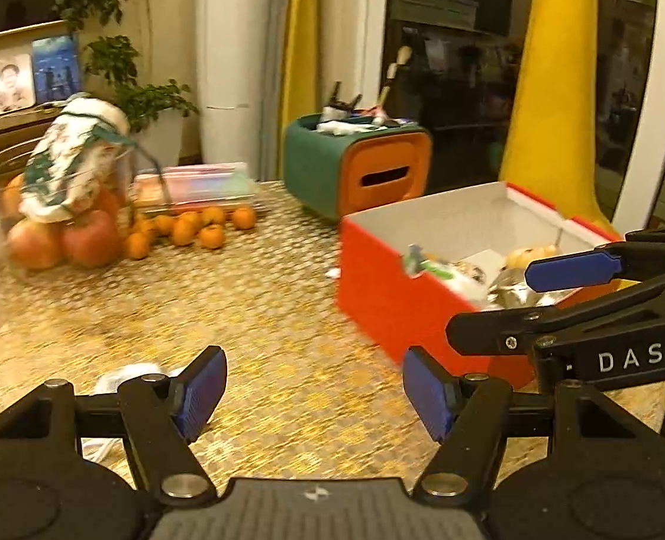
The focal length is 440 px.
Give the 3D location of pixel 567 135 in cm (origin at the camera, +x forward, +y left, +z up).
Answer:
(62.3, -38.4, 21.3)

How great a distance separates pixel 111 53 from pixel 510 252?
5.343 ft

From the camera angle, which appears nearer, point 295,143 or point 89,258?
point 89,258

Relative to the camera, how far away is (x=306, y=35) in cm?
151.3

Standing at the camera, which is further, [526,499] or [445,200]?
[445,200]

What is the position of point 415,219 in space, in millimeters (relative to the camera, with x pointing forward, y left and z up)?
(503, -96, 57)

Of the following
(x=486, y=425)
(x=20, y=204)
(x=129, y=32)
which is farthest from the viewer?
(x=129, y=32)

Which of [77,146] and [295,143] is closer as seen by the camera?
[77,146]

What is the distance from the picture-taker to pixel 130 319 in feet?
1.467

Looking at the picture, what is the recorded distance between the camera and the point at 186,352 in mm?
414

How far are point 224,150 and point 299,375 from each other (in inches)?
60.57

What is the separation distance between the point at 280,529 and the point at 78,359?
41.8 centimetres

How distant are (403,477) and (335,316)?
206mm

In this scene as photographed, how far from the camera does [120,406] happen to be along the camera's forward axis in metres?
0.084

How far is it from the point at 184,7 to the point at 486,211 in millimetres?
1634

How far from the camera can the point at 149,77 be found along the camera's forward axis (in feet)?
5.278

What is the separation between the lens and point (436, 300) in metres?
0.353

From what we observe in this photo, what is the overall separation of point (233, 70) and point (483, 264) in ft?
4.592

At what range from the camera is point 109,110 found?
1.622ft

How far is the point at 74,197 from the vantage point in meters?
0.459

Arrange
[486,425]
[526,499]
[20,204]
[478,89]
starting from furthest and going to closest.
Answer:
[478,89] → [20,204] → [486,425] → [526,499]

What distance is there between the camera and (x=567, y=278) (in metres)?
0.232

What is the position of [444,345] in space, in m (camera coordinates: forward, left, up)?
(0.356, -0.092, -0.063)
